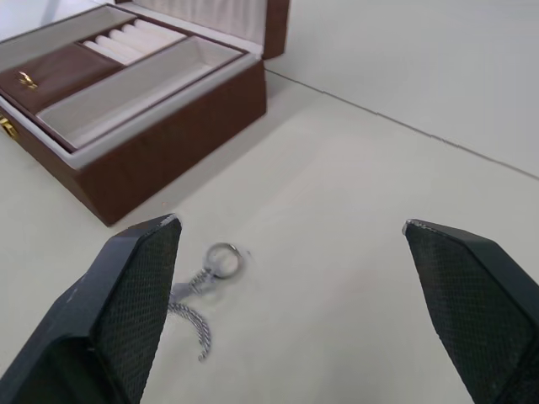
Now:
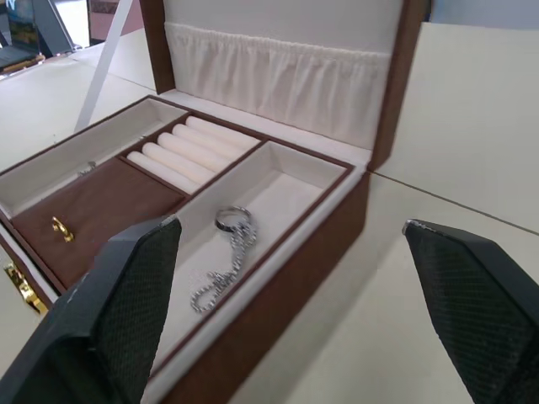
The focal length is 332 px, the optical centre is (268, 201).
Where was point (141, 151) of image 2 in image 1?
[94, 40]
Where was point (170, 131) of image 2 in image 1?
[119, 29]
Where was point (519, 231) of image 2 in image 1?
[372, 113]
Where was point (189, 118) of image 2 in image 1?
[136, 20]
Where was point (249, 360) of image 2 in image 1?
[158, 171]
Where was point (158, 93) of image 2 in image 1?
[116, 3]
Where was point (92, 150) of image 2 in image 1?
[56, 43]
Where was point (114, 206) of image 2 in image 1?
[69, 70]
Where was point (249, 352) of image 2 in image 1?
[157, 163]
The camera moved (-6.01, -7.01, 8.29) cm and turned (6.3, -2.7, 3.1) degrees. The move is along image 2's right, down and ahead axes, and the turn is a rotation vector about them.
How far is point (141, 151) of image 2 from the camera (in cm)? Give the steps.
Same point in image 1: (94, 40)
Lens distortion: small
Corrected for the turn = (94, 40) rotated by (-6.3, 2.7, -3.1) degrees = (114, 94)
Parallax in y = 94 - 151 = -57 px
Pixels from centre = 94 - 201 = -107 px
Depth = (focal length * move down - pixels from centre * move ahead) / parallax = (332 * (-7.01) - (-107) * 8.29) / (-57) = (-2327.32 - (-887.03)) / (-57) = -1440.29 / (-57) = 25.3 cm
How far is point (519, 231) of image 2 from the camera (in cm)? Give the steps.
Same point in image 1: (372, 113)
Lens distortion: small
Corrected for the turn = (372, 113) rotated by (-6.3, 2.7, -3.1) degrees = (383, 144)
Parallax in x = 383 - 519 = -136 px
Pixels from centre = 383 - 268 = 115 px
Depth = (focal length * move right - pixels from centre * move ahead) / parallax = (332 * (-6.01) - 115 * 8.29) / (-136) = (-1995.32 - 953.35) / (-136) = -2948.67 / (-136) = 21.7 cm
